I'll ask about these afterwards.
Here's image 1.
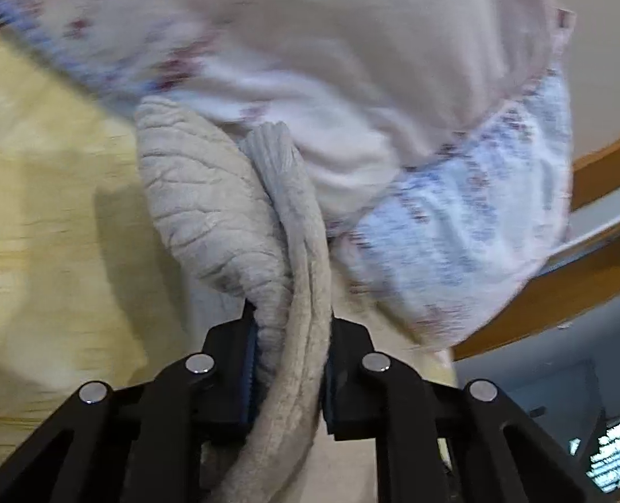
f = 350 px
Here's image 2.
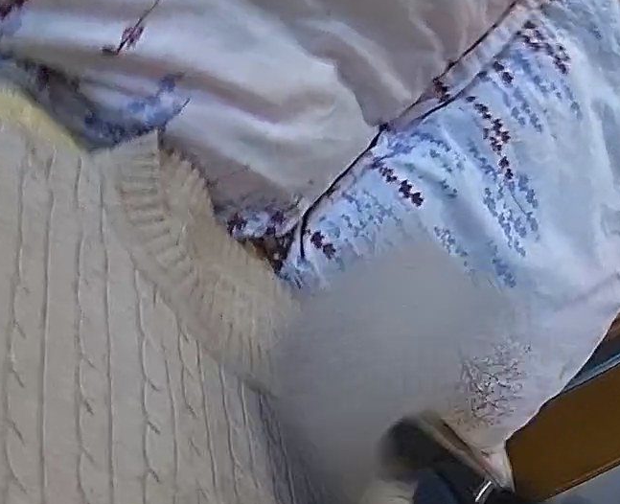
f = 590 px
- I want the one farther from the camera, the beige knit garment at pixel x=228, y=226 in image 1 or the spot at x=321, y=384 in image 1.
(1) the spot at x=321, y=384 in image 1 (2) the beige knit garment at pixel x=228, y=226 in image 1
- (2) the beige knit garment at pixel x=228, y=226 in image 1
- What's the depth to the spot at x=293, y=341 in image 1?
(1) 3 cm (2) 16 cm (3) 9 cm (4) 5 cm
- (3) 9 cm
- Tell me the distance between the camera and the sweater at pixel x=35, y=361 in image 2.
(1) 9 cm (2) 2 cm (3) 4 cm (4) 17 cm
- (4) 17 cm
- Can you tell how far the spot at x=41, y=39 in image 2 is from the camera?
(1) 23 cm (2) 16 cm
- (1) 23 cm
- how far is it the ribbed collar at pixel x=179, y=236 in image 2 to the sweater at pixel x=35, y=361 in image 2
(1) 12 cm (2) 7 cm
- (1) 12 cm
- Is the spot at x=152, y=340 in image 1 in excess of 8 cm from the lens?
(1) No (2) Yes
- (2) Yes
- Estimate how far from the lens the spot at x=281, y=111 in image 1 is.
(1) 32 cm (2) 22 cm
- (2) 22 cm
